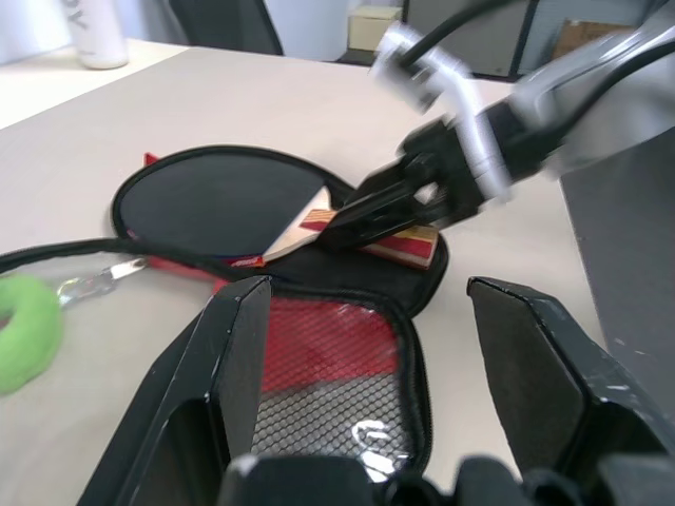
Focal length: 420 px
Operator: I need to know: is pixel x=434, y=182 nearer the camera than pixel x=265, y=289 is?
Robot: No.
Operator: Measured from the camera, is pixel x=404, y=344 farther than pixel x=177, y=383?
Robot: Yes.
Operator: Work out how far pixel x=23, y=328 is from the camera's viewpoint. Measure in centimetres.
Robot: 22.3
Operator: In three-dimensional space, how far apart are pixel x=265, y=289 and pixel x=177, y=383, in centimetres?
Robot: 3.8
Operator: Work out how far pixel x=459, y=176 is from the camera's viewpoint. Measure in centimetres.
Robot: 22.7
